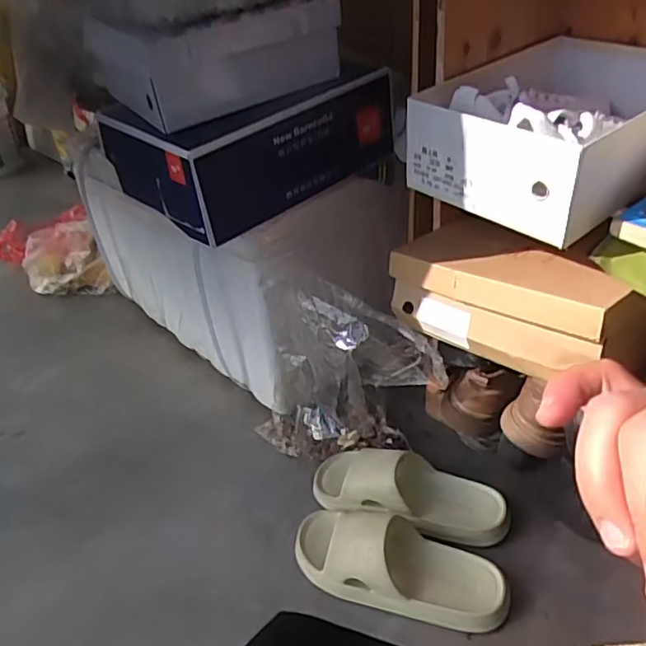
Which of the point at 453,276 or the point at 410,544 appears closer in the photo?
the point at 453,276

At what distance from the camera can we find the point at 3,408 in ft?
3.383

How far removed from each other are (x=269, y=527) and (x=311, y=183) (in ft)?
1.487

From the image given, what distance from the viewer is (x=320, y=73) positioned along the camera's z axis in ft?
2.335

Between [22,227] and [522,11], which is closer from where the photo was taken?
[522,11]

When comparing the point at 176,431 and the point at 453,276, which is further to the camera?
the point at 176,431

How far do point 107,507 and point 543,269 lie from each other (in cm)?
63.2

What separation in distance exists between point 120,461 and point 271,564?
0.924ft

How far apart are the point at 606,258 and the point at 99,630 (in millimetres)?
688

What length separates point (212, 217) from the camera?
0.662m

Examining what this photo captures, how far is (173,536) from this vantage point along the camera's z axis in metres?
0.779

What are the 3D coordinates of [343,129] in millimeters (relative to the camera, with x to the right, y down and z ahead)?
(25, -241, 741)

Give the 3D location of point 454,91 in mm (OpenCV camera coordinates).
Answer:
(138, -243, 623)

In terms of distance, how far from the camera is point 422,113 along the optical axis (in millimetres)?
595

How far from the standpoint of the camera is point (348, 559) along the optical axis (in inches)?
27.11

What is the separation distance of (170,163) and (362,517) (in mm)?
473

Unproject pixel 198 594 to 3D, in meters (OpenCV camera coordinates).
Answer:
(-0.150, 0.329, 0.721)

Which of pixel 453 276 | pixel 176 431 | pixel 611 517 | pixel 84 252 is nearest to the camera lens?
pixel 611 517

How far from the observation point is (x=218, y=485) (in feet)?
2.782

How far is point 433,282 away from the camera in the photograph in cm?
66.7

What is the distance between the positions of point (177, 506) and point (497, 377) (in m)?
0.460

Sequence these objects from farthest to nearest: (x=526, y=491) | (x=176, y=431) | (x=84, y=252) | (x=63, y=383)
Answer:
(x=84, y=252) > (x=63, y=383) > (x=176, y=431) > (x=526, y=491)

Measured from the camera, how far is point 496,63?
675 mm
